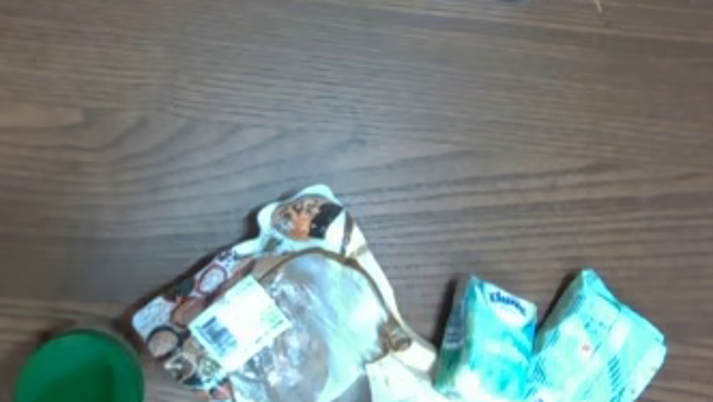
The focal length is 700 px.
> What depth does the camera see the point at (475, 370) at? Use a full sentence.
Seen from the camera, the point at (475, 370) lies at a depth of 17.3 inches.
> What's the range from the camera to the point at (228, 132)? Use a full sentence.
The photo places the point at (228, 132) at a depth of 17.9 inches.
> Which one is farther, camera-wise: the point at (290, 336) or the point at (570, 235)? Use a full sentence.
Looking at the point at (290, 336) and the point at (570, 235), the one further back is the point at (570, 235).
> Determine whether the point at (258, 353) is positioned at a distance of less than 10 inches from the camera. Write 1 for yes and 0 for no.
0
> Depth estimate for the point at (207, 276), please. Use a full sentence.
The point at (207, 276) sits 16.2 inches from the camera.
> Now find how far the point at (340, 213) is from the point at (290, 336). Use a full sentence.
As the crow flies, the point at (290, 336) to the point at (340, 213) is 3.2 inches.
> How much is the distance from the point at (207, 276) to the point at (570, 235)? Use a full sentence.
The direct distance between the point at (207, 276) and the point at (570, 235) works out to 10.2 inches.
> Tell me how far it is between the point at (475, 370) and the point at (228, 132). Reply in plain English.
Straight-line distance, the point at (475, 370) to the point at (228, 132): 8.5 inches.
